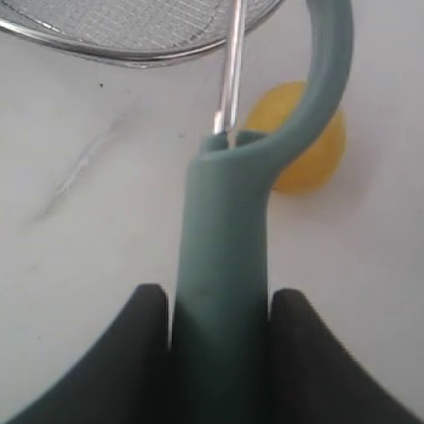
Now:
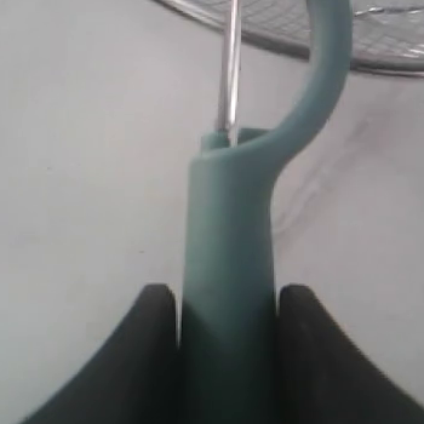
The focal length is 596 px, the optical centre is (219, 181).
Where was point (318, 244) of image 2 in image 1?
[92, 198]
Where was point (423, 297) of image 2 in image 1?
[162, 222]
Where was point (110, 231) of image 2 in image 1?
out of view
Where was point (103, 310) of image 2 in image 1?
out of view
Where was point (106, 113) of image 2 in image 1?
out of view
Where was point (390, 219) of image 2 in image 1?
[139, 178]
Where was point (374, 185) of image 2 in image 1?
[128, 159]
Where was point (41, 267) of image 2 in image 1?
out of view
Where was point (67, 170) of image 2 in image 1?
out of view
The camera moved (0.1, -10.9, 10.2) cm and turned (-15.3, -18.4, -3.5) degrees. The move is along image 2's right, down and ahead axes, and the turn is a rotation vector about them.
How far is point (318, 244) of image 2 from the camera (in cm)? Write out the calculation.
Match in image 1: (92, 198)
Lens distortion: small
Corrected for the turn = (92, 198) rotated by (15.3, 18.4, 3.5) degrees = (290, 34)
Shift in y = 34 − 244 = -210 px
Pixels from centre = 34 − 181 = -147 px
Depth = (focal length × move down − pixels from centre × move ahead) ÷ shift = (596 × (-10.9) − (-147) × 10.2) ÷ (-210) = (-6496.4 − (-1499.4)) ÷ (-210) = -4997 ÷ (-210) = 23.8 cm
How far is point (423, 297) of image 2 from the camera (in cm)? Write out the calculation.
Match in image 1: (162, 222)
Lens distortion: small
Corrected for the turn = (162, 222) rotated by (15.3, 18.4, 3.5) degrees = (360, 61)
Shift in y = 61 − 297 = -236 px
Pixels from centre = 61 − 181 = -120 px
Depth = (focal length × move down − pixels from centre × move ahead) ÷ shift = (596 × (-10.9) − (-120) × 10.2) ÷ (-236) = (-6496.4 − (-1224)) ÷ (-236) = -5272.4 ÷ (-236) = 22.3 cm
